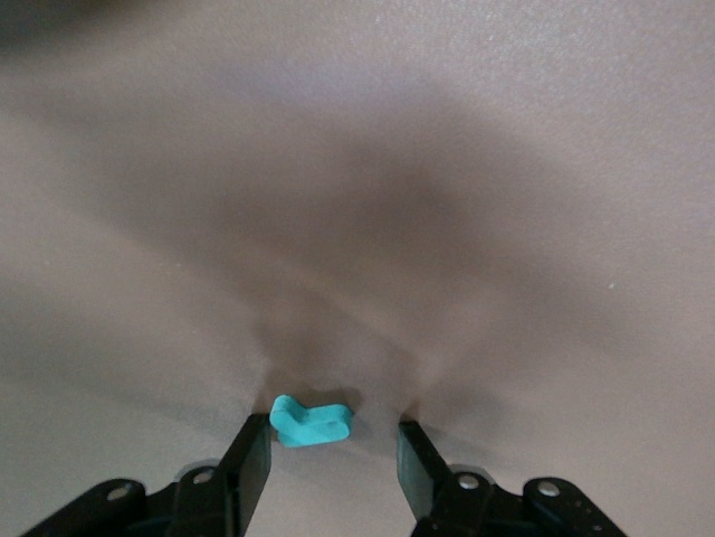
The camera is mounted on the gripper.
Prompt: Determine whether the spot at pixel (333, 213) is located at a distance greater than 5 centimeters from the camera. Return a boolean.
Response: true

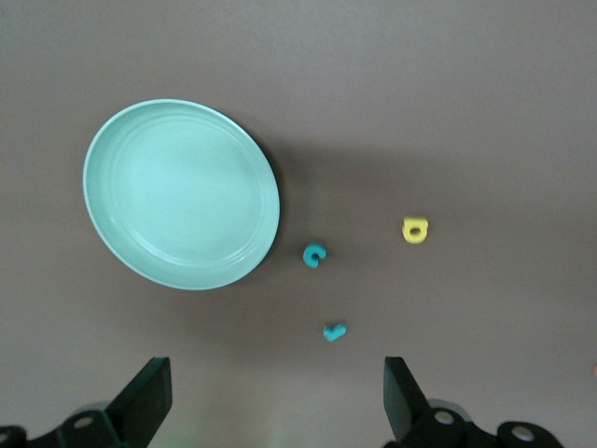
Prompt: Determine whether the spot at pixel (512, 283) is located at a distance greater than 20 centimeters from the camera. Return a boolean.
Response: true

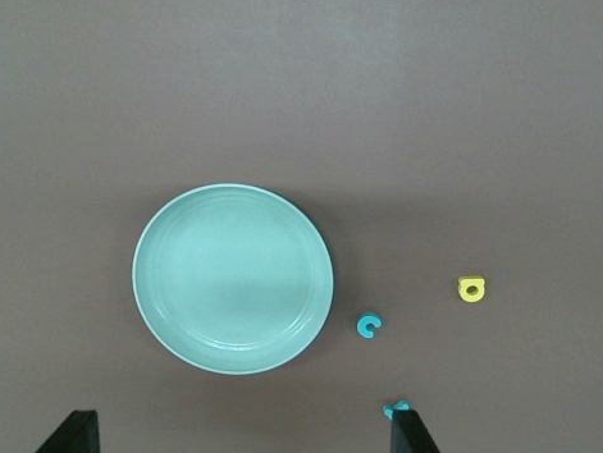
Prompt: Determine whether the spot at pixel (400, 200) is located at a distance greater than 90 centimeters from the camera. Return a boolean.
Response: false

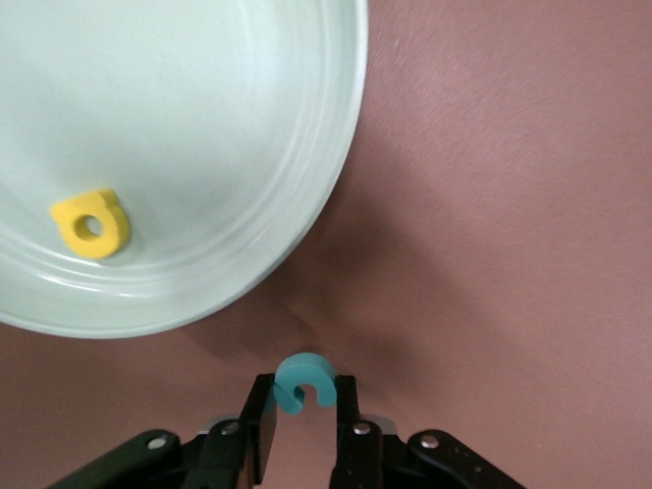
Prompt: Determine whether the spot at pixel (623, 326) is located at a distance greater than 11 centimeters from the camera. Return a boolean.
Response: true

